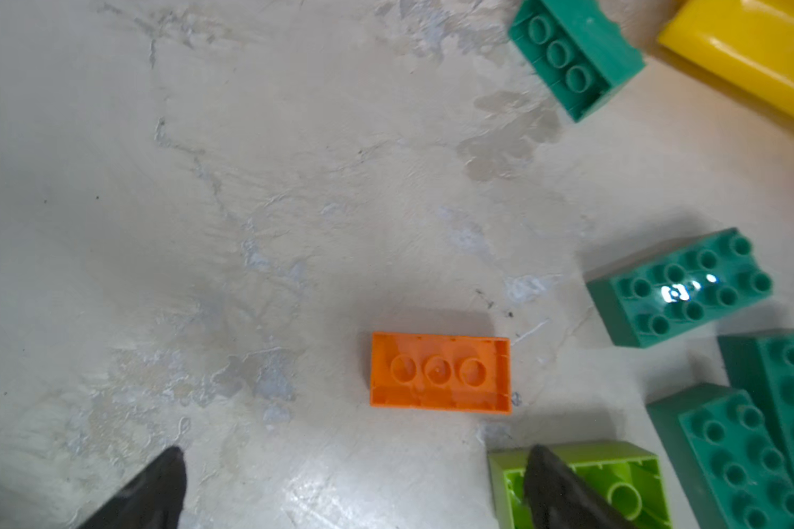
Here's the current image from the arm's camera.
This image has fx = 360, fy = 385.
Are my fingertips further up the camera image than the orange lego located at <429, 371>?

no

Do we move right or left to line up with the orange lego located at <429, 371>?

right

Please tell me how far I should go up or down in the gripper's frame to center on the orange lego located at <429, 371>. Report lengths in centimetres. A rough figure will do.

down: 3 centimetres

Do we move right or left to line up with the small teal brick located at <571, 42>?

right

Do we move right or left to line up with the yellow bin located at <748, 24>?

right

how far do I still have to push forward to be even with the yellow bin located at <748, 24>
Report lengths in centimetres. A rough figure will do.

approx. 12 centimetres

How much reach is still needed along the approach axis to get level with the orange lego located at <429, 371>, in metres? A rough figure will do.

approx. 0.07 metres

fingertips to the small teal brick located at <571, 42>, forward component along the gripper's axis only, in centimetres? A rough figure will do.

approx. 14 centimetres

